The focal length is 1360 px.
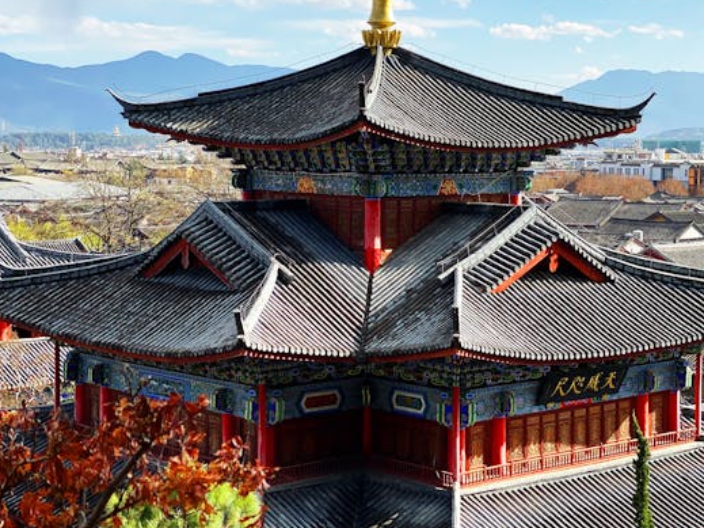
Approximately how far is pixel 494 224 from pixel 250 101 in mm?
5969

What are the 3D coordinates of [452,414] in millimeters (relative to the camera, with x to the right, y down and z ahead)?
(1700, 2551, 23068)

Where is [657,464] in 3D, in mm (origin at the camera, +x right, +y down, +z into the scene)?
(5790, 3810, 25693)

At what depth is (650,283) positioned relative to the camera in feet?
84.2

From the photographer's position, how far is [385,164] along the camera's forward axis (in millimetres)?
25439

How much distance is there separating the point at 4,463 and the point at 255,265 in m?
9.36

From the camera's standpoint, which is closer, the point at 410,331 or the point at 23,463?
the point at 23,463

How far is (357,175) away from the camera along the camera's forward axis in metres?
25.4

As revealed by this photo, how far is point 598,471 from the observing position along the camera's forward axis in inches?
979

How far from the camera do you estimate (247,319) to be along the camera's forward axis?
22.0 m

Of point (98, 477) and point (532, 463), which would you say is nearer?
point (98, 477)

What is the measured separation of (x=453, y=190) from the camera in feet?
86.8

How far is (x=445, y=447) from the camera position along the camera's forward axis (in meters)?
23.4

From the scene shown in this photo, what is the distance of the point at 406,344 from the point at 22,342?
2908 cm

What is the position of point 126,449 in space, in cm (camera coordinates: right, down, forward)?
(-271, 224, 1657)

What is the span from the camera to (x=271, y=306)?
23.3m

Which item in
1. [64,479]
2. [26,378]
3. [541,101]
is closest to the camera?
[64,479]

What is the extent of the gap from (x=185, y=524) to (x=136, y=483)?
7.27ft

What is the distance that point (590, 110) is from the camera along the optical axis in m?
26.4

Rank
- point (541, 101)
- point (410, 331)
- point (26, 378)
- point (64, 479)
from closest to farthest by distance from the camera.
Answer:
point (64, 479), point (410, 331), point (541, 101), point (26, 378)

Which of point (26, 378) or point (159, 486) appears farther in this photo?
point (26, 378)

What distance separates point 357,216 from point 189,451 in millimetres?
8912

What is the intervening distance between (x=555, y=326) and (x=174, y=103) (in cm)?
924
